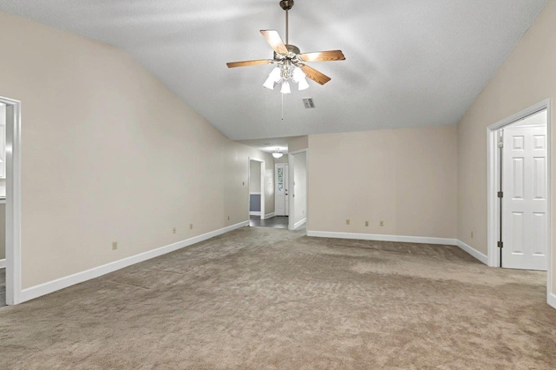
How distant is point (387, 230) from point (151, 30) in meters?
5.61

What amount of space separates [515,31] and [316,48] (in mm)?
2306

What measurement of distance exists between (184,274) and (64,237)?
58.8 inches

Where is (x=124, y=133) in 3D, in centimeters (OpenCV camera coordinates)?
(-227, -77, 426)

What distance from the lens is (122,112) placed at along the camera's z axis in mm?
4213

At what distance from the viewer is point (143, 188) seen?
15.1ft

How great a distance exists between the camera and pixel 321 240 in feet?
20.9

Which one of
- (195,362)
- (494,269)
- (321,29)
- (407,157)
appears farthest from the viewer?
(407,157)

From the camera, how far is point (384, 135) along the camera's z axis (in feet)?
20.6

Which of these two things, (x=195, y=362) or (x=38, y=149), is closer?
(x=195, y=362)

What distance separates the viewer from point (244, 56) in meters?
4.16

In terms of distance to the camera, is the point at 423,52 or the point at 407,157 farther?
the point at 407,157

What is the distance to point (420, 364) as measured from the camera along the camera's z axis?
1.96 meters

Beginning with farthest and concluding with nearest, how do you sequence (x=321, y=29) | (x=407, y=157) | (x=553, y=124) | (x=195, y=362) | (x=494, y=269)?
(x=407, y=157), (x=494, y=269), (x=321, y=29), (x=553, y=124), (x=195, y=362)

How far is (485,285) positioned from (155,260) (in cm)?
462

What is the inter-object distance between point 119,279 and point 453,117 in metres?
6.23

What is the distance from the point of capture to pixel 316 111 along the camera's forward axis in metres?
5.71

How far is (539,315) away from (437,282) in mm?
1036

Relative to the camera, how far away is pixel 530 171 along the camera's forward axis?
162 inches

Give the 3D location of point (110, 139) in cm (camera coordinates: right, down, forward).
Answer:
(-235, -64, 403)

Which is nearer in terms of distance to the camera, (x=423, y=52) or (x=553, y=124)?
(x=553, y=124)

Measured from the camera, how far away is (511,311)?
9.19ft

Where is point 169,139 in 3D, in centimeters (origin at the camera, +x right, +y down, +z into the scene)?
(-196, -82, 521)
